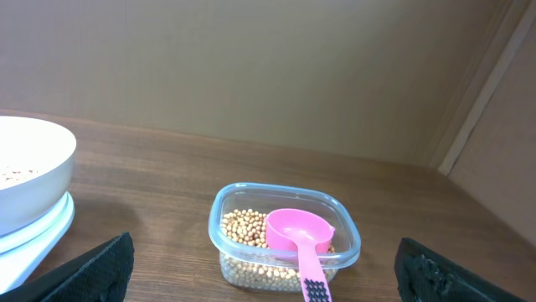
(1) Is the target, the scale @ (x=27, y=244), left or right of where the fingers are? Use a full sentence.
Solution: With respect to the fingers, the scale @ (x=27, y=244) is located on the left.
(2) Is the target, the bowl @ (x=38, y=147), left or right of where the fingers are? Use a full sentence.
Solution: With respect to the fingers, the bowl @ (x=38, y=147) is located on the left.
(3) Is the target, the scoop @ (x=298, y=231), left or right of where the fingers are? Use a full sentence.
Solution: With respect to the fingers, the scoop @ (x=298, y=231) is located on the right.
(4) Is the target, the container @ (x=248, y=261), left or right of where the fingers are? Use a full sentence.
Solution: With respect to the fingers, the container @ (x=248, y=261) is located on the left.
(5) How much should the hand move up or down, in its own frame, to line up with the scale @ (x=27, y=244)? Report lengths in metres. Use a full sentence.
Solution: The up/down offset of the scale @ (x=27, y=244) from the tool axis, in the end effector's frame, is 0.121 metres down.
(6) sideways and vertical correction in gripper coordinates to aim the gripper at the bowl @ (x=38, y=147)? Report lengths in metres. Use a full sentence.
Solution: In the gripper frame, pointing the fingers straight at the bowl @ (x=38, y=147) calls for a shift of 0.281 metres to the left and 0.062 metres down.
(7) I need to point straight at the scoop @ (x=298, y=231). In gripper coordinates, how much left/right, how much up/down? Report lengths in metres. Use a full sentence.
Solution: The in-plane displacement from the gripper axis to the scoop @ (x=298, y=231) amounts to 0.039 metres to the right and 0.151 metres down.
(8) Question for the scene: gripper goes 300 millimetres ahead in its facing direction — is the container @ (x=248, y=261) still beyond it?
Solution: No
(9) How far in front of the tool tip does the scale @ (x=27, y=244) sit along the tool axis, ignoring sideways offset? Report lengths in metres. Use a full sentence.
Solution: Only counting the approach direction, the scale @ (x=27, y=244) is forward of the fingertip plane by 0.127 metres.
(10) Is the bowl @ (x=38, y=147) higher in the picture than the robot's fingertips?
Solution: Yes.
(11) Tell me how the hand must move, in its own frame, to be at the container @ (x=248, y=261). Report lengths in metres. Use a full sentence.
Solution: The fingertips will meet the container @ (x=248, y=261) after a gripper-frame move of 0.016 metres to the left, 0.123 metres down and 0.111 metres forward.
